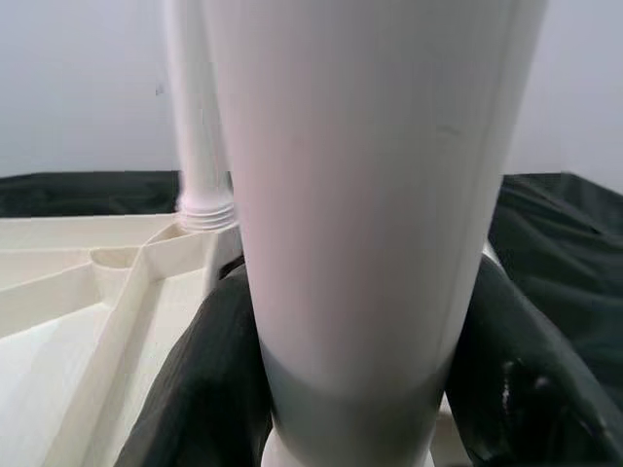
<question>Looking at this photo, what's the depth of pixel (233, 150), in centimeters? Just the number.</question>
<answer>5.5</answer>
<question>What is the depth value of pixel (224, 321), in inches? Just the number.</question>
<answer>2.5</answer>
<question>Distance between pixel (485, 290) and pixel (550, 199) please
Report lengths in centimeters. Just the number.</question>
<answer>60.8</answer>
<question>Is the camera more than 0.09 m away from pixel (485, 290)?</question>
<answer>No</answer>
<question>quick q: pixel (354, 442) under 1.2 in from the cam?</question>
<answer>No</answer>
